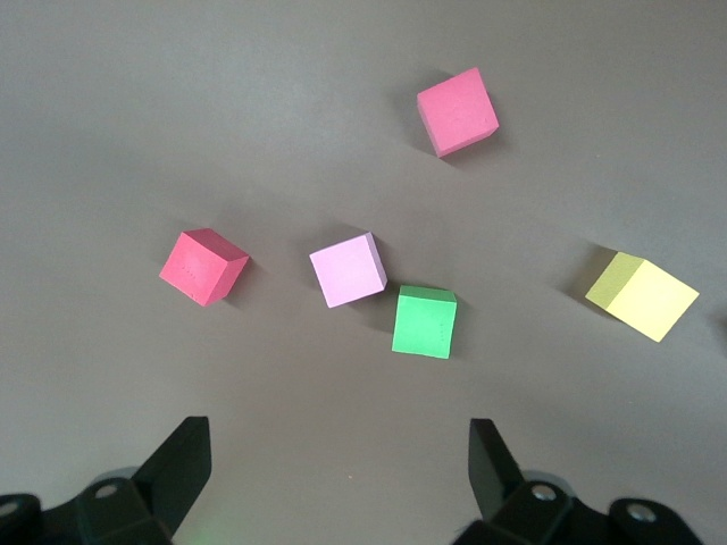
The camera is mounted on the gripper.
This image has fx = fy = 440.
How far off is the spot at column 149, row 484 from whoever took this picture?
Looks like 0.114 m.
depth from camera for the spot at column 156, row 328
0.565 m, roughly.
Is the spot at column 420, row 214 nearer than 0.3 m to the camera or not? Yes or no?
no
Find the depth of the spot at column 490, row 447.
Roughly 0.129 m.
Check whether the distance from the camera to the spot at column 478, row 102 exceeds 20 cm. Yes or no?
yes
